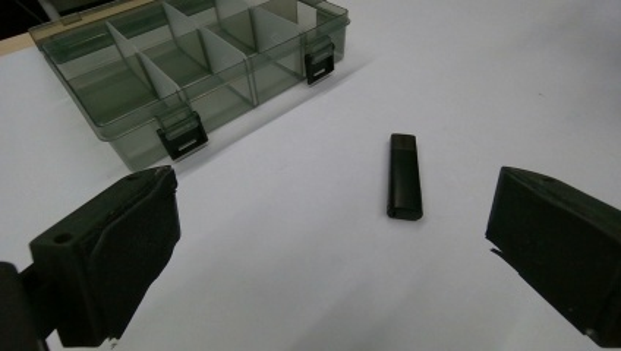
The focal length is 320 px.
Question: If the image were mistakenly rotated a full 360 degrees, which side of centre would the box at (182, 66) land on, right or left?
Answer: left

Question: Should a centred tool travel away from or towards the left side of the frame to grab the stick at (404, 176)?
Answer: away from

